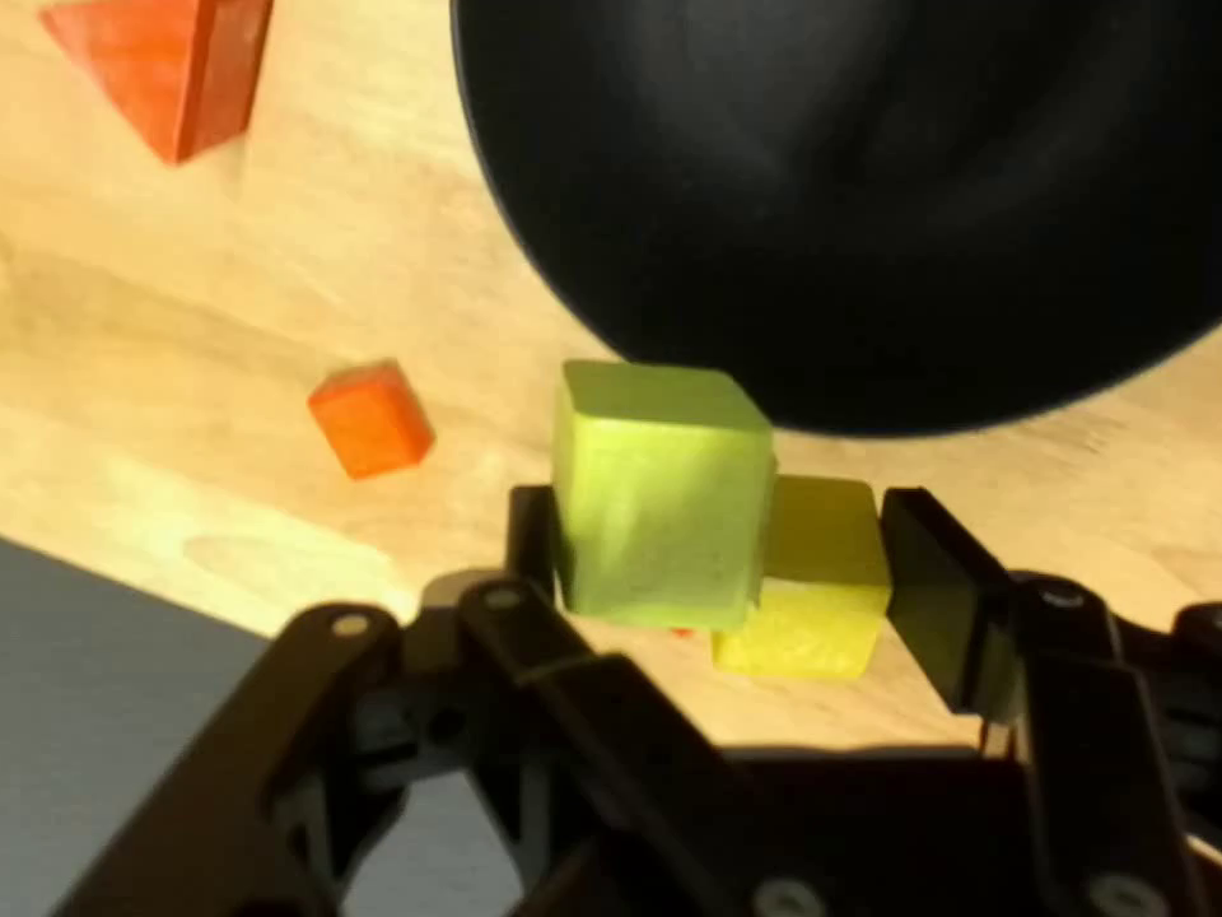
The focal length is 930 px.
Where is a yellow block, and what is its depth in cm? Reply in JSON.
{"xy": [810, 623], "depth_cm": 15.4}
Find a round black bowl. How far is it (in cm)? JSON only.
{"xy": [891, 217], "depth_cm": 24.4}
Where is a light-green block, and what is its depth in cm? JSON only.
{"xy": [654, 524], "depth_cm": 14.0}
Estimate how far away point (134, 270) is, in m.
0.307
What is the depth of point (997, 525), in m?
0.294
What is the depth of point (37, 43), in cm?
27.1
